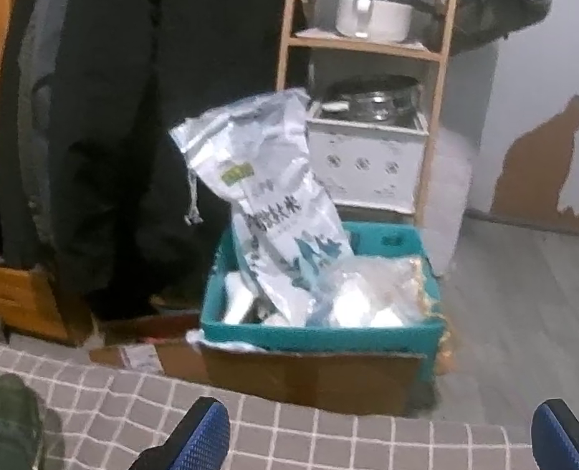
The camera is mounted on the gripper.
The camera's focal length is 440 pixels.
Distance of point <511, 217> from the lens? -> Maybe 1.650 m.
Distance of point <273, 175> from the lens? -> Maybe 0.701 m.
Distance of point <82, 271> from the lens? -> Maybe 0.706 m.
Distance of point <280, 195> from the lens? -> Maybe 0.711 m.
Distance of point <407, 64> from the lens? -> Maybe 0.996 m.
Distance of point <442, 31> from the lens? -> Maybe 0.722 m.
